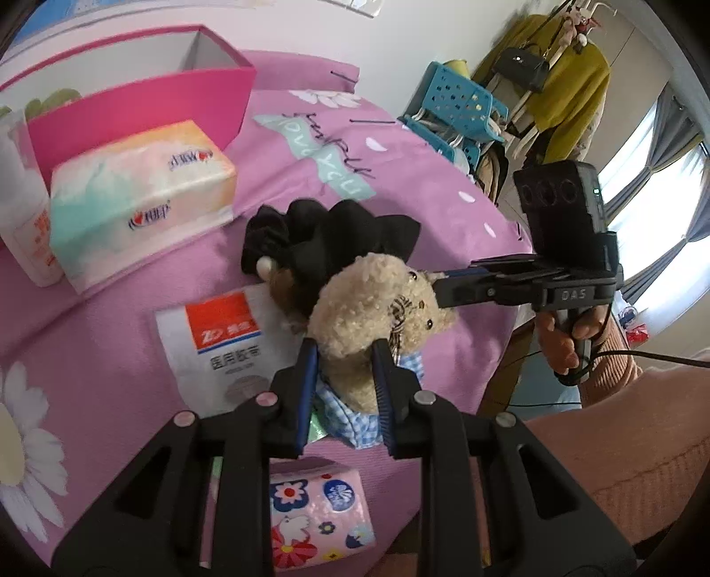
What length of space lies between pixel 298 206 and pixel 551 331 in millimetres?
226

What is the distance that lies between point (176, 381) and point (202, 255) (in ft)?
0.28

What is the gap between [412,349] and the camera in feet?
0.47

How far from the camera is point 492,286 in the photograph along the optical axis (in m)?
0.15

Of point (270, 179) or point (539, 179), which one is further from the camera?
point (270, 179)

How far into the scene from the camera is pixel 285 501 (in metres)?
0.09

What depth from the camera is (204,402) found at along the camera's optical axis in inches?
4.54

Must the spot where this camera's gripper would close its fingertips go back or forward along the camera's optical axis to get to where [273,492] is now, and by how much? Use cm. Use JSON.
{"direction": "back", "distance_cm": 3.7}

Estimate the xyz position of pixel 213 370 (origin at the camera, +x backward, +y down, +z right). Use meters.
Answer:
(-0.122, 0.046, -0.066)

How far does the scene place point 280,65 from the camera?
1.135ft

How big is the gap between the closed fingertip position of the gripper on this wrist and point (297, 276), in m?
0.04

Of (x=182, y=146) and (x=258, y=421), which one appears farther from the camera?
(x=182, y=146)

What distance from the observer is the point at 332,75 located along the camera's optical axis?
0.43 m

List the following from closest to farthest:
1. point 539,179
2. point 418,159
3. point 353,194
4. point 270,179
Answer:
point 539,179 < point 270,179 < point 353,194 < point 418,159

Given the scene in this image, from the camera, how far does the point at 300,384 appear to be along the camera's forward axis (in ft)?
0.28

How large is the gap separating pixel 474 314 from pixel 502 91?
3.619ft

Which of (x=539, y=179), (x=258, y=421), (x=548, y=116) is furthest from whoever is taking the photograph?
(x=548, y=116)

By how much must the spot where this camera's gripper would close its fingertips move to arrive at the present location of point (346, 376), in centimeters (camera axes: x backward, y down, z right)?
(1.3, 0.9, 0.1)

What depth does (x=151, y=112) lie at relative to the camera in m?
0.14

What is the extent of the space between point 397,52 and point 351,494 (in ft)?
2.57

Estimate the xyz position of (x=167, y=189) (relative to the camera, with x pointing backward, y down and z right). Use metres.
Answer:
(-0.124, -0.050, -0.098)

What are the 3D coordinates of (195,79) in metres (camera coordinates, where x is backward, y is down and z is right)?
(-0.138, -0.147, -0.109)

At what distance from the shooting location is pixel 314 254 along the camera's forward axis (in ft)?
0.47

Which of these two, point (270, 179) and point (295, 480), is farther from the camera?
point (270, 179)

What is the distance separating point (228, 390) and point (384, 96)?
2.565ft

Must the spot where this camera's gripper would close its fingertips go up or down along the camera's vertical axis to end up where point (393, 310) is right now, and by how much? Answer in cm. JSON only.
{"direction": "up", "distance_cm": 2.0}

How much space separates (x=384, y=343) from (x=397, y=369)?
18 mm
